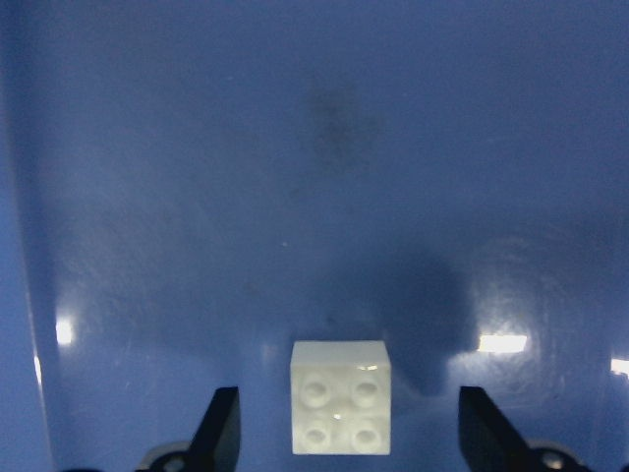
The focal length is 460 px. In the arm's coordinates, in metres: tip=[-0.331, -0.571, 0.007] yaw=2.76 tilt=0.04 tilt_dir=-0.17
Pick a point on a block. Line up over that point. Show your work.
Block: at (341, 398)
Spot straight below the gripper: (352, 401)
Offset right in the picture ≈ -0.004 m
Offset up in the picture ≈ 0.005 m
Picture right, in the arm's axes = (cos(yaw), sin(yaw)) = (cos(2.76), sin(2.76)) = (-0.928, 0.372)
Picture up, in the arm's axes = (-sin(yaw), cos(yaw)) = (-0.372, -0.928)
Move = offset right · picture right + offset up · picture up = -0.004 · (-0.928, 0.372) + 0.005 · (-0.372, -0.928) = (0.002, -0.006) m
New position = tip + move = (-0.331, -0.571) + (0.002, -0.006) = (-0.329, -0.577) m
Length of the move = √(0.002² + (-0.006)²) = 0.006 m
Lined up before moving (within 0.02 m)? 0.006 < 0.02, so yes
